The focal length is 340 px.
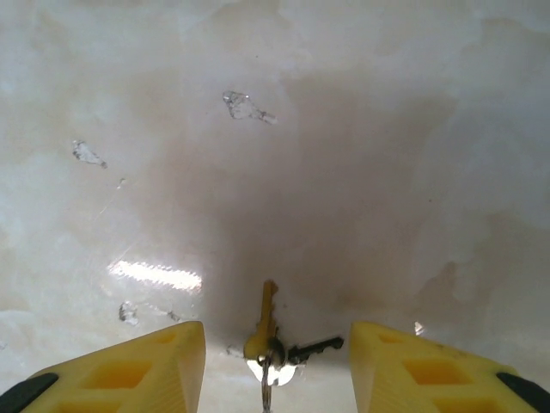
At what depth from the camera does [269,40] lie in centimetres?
9.1

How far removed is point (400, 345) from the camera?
0.247 feet

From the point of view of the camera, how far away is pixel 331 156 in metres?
0.094

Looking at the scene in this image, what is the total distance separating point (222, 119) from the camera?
9.6 cm

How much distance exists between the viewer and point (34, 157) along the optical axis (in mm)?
106

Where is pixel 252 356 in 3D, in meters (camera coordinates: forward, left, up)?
(0.107, 0.007, -0.047)

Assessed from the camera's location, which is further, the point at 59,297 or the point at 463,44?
the point at 59,297

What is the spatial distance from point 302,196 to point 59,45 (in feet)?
0.276

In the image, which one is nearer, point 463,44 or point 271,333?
point 463,44

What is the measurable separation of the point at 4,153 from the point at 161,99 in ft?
0.186

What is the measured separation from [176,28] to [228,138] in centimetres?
3.3

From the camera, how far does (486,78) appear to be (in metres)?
0.085

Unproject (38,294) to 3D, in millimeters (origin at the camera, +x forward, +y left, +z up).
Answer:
(115, 81, -29)

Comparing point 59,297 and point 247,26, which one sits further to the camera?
point 59,297

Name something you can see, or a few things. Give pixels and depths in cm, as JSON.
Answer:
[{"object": "dark grey key", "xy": [314, 348], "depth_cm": 10.4}, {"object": "yellowish key", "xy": [265, 317], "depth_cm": 10.5}]

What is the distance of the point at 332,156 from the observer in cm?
9.4

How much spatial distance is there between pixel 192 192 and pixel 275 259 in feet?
0.105

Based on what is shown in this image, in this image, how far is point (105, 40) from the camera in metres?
0.097
